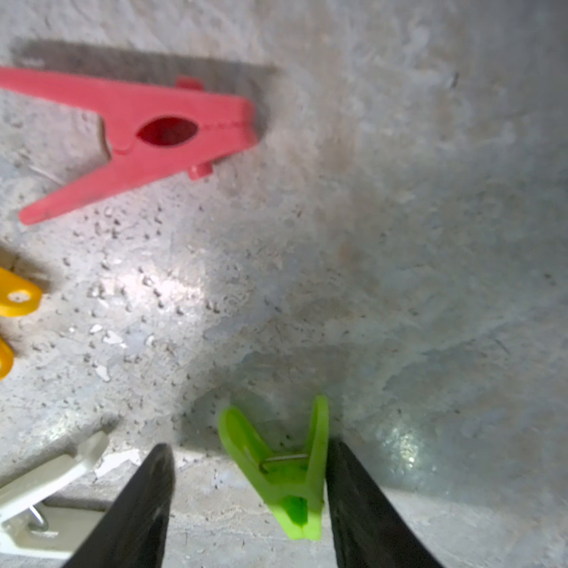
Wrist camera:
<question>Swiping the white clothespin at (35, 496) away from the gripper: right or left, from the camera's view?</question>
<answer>left</answer>
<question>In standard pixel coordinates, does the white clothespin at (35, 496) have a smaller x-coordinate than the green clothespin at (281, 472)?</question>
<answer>yes</answer>
